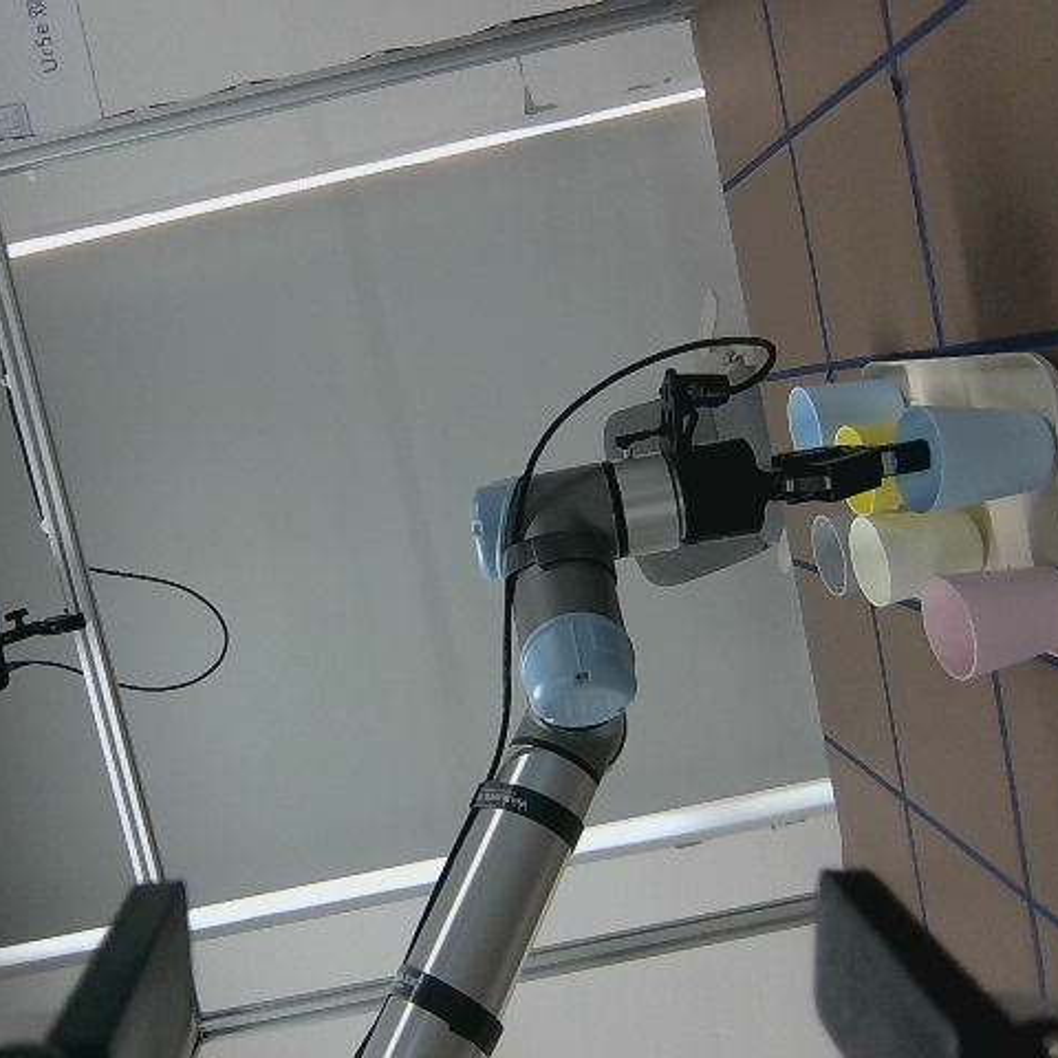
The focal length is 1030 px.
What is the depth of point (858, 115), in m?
0.882
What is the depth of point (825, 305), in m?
1.045
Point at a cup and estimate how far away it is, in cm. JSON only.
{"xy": [997, 618], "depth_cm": 70.5}
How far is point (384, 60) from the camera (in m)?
1.315
